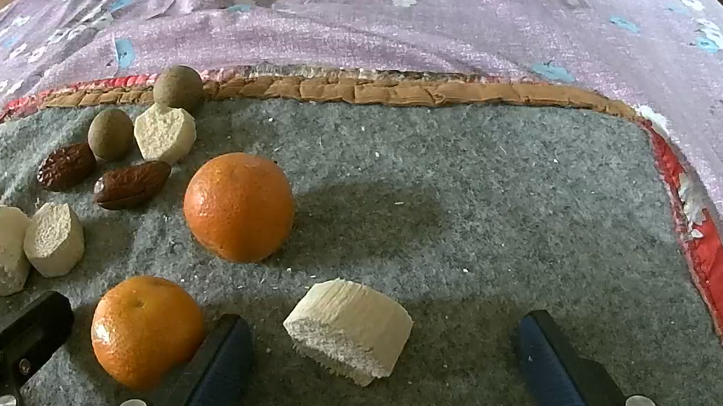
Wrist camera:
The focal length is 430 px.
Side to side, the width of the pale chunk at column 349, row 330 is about 28 millimetres.
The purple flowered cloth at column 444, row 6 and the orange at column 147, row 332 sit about 239 millimetres from each other.
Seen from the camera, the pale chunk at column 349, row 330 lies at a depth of 96 millimetres.
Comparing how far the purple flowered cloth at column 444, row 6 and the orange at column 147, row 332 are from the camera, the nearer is the orange.
